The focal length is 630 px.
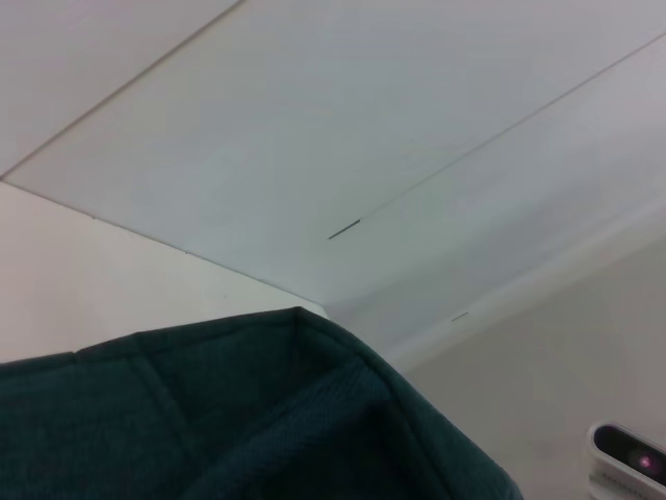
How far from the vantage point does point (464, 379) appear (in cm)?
149.2

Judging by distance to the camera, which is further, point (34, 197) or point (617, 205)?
point (617, 205)

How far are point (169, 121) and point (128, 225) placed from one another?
0.451 feet

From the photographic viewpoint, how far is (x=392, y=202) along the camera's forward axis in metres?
0.719

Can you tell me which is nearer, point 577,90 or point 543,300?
point 577,90

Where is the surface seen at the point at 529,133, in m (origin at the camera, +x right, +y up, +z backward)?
(0.220, 0.129, -0.693)

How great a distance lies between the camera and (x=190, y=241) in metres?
0.626

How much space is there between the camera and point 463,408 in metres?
1.482

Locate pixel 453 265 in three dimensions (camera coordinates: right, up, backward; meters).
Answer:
(0.201, -0.020, -1.007)

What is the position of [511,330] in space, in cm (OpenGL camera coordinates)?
(42.9, -18.2, -148.0)

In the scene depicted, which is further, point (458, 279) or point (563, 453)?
point (563, 453)

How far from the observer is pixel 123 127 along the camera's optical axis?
444 millimetres

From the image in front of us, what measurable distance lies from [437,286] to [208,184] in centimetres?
61.6

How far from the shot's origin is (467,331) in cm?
145.0

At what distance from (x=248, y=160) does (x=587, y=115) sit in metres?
0.401

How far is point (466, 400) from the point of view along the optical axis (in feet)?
4.864

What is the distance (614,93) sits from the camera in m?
0.684

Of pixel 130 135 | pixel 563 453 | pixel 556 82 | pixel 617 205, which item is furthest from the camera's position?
pixel 563 453

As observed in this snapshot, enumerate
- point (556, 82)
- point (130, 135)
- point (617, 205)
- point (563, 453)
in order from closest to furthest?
point (130, 135), point (556, 82), point (617, 205), point (563, 453)

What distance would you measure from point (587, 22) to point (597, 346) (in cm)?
104.2

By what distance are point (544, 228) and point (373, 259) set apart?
33.0 centimetres

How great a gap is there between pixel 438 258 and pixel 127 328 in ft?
1.869

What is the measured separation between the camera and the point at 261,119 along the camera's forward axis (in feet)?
1.613
